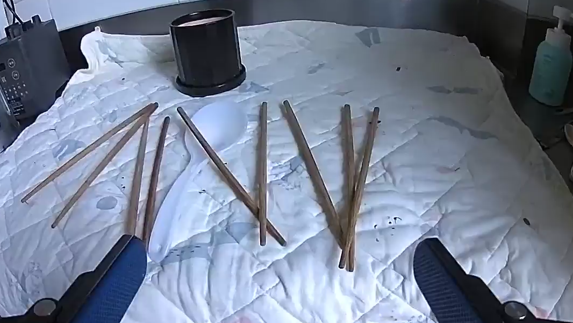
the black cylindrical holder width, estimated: 10 cm
